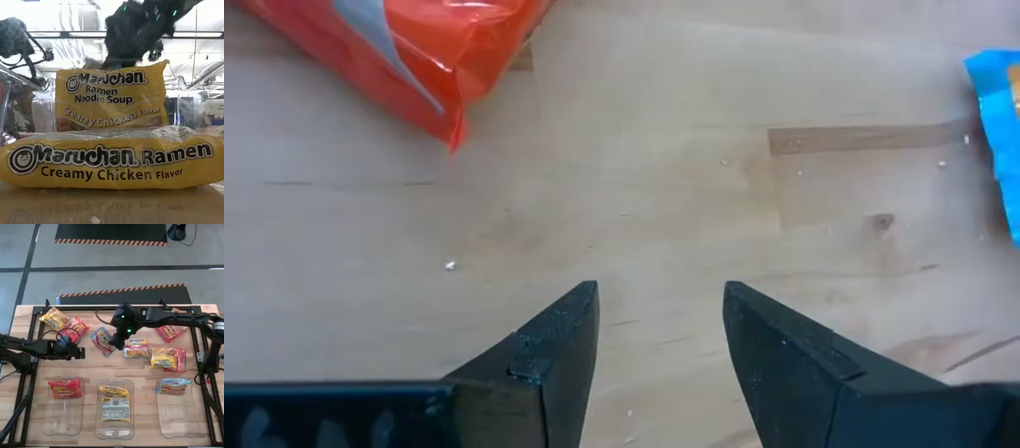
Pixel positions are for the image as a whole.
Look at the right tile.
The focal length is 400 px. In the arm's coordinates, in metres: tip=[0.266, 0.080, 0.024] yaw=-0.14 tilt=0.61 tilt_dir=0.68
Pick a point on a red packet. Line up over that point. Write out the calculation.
Red packet: at (410, 45)
Going straight down, the gripper lands at: (614, 291)
Offset right in the image ≈ -0.063 m
Offset up in the image ≈ 0.059 m
Image right, in the arm's axes = (cos(yaw), sin(yaw)) = (cos(-0.14), sin(-0.14)) = (0.990, -0.140)
Image up, in the arm's axes = (-sin(yaw), cos(yaw)) = (0.140, 0.990)
Move = offset right * image right + offset up * image up = -0.063 * (0.990, -0.140) + 0.059 * (0.140, 0.990) = (-0.054, 0.067) m
Target = tip + move = (0.266, 0.080) + (-0.054, 0.067) = (0.212, 0.147) m
Distance to move = sqrt((-0.054)^2 + 0.067^2) = 0.086 m
Lined up before the move (within 0.02 m)? 0.086 >= 0.02, so no
